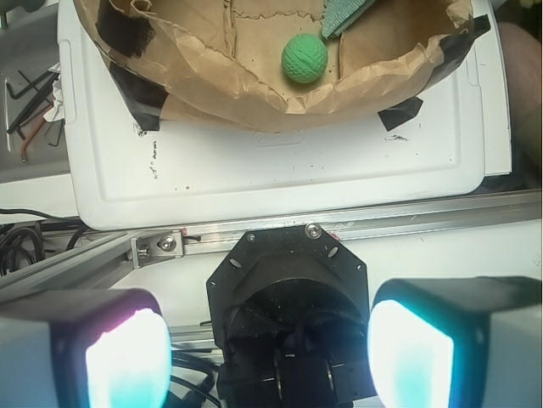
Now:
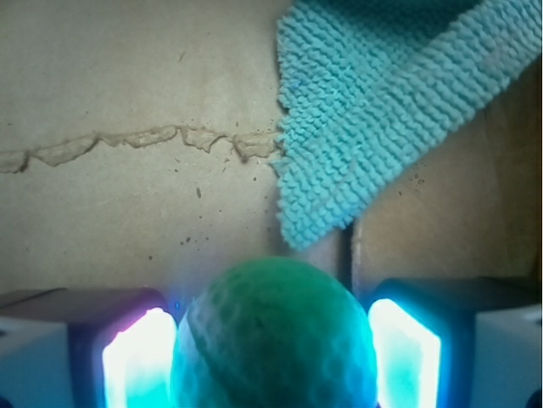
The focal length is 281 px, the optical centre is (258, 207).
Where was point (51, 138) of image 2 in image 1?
[276, 19]
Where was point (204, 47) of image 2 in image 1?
out of view
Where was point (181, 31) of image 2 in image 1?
out of view
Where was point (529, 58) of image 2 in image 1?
out of view
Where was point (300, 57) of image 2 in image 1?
out of view
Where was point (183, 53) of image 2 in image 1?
out of view
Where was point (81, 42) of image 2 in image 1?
out of view
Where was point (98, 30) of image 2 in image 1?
out of view
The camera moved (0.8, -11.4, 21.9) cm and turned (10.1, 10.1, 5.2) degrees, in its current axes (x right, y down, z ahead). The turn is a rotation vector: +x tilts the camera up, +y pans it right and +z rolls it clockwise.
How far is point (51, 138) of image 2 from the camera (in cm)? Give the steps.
In image 1: (276, 19)
Lens distortion: too large to triangulate
Estimated depth ≈ 6.8 cm
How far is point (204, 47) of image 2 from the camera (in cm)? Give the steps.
In image 1: out of view, so can't triangulate
Estimated depth ≈ 7.4 cm
